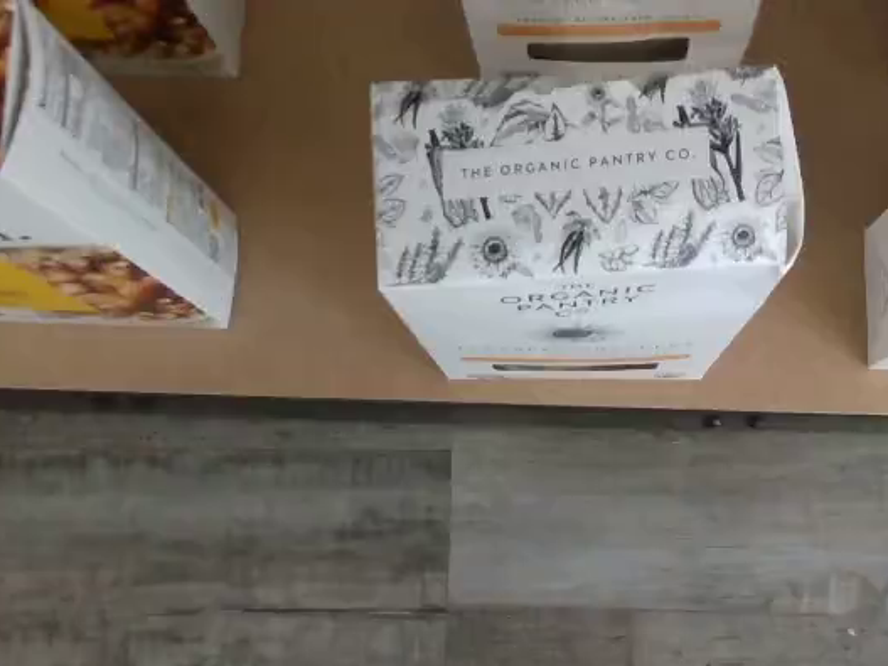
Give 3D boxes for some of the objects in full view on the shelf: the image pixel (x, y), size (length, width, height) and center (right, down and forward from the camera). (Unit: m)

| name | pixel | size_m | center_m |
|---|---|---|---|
| white box | [528, 226] | [0.121, 0.065, 0.194] | [0.050, -0.024, 0.387] |

